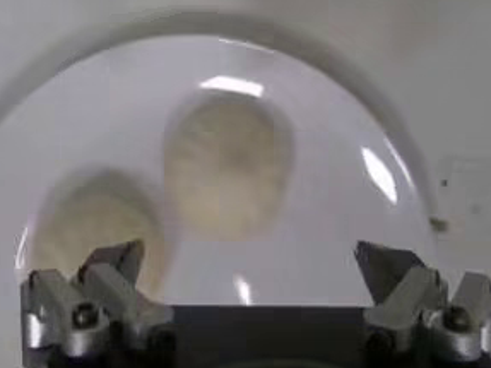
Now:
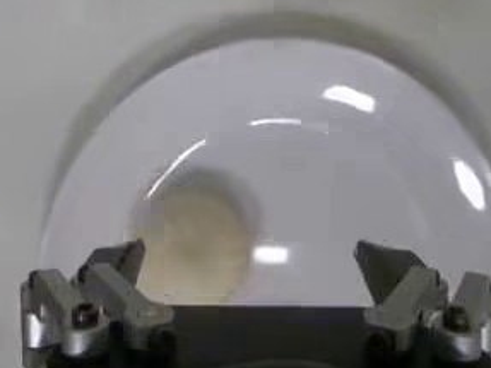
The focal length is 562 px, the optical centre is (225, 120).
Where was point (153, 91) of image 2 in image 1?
[56, 87]
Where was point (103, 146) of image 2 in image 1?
[2, 145]
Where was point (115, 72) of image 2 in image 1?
[18, 68]
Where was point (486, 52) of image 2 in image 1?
[403, 51]
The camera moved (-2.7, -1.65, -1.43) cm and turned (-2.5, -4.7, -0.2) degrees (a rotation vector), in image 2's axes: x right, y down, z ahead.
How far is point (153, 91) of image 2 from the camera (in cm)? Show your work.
In image 1: (56, 87)
Lens distortion: small
Corrected for the turn = (56, 87) rotated by (2.5, 4.7, 0.2) degrees = (105, 63)
Parallax in x = 105 - 153 = -48 px
Pixels from centre = 105 - 225 = -120 px
Depth = (focal length · move right - pixels from centre · move ahead) / parallax = (562 · (-2.7) - (-120) · (-1.43)) / (-48) = (-1517.4 - 171.6) / (-48) = -1689 / (-48) = 35.2 cm
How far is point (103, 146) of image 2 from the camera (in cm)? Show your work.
In image 1: (2, 145)
Lens distortion: small
Corrected for the turn = (2, 145) rotated by (2.5, 4.7, 0.2) degrees = (54, 119)
Parallax in x = 54 - 103 = -49 px
Pixels from centre = 54 - 225 = -171 px
Depth = (focal length · move right - pixels from centre · move ahead) / parallax = (562 · (-2.7) - (-171) · (-1.43)) / (-49) = (-1517.4 - 244.53) / (-49) = -1761.93 / (-49) = 36.0 cm
